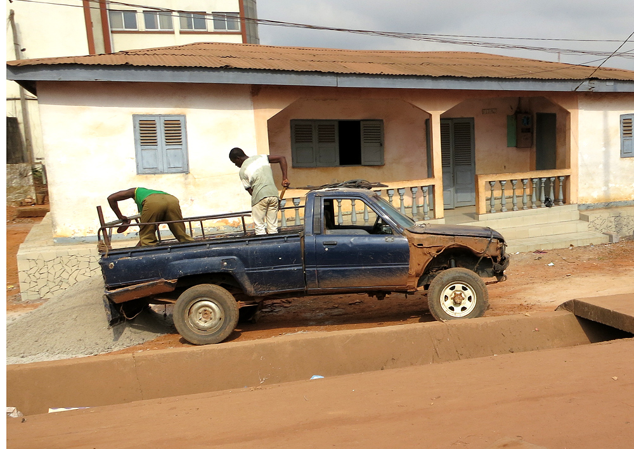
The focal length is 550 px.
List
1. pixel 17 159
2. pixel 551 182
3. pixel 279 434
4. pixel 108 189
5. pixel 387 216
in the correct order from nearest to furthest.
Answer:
pixel 279 434 < pixel 387 216 < pixel 108 189 < pixel 551 182 < pixel 17 159

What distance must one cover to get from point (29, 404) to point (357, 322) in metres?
3.80

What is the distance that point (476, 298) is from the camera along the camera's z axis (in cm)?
623

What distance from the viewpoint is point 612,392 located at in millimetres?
4141

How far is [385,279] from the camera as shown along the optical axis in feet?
20.8

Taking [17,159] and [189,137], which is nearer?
[189,137]

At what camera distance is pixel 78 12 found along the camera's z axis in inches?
765

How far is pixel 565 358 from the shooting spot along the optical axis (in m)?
4.88

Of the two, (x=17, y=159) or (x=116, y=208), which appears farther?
(x=17, y=159)

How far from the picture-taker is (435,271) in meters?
6.65

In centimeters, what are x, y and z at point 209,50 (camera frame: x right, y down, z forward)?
(-237, -384, 1205)

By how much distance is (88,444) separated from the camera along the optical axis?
385 cm

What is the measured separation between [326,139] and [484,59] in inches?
203

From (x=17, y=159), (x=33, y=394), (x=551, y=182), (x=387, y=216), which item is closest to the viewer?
(x=33, y=394)

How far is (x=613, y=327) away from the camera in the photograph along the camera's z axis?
19.0 feet

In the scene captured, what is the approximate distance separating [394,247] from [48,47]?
1819 centimetres

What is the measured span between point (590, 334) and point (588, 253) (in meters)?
5.44

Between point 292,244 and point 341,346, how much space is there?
1.37m

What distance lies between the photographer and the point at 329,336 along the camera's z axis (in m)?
5.45

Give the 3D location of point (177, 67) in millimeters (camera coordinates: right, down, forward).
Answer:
(-2416, -2717, 9453)

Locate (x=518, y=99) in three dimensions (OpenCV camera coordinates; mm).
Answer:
(5322, -3319, 14461)

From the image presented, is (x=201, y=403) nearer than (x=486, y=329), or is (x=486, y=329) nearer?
(x=201, y=403)

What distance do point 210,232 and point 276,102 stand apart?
2796 mm
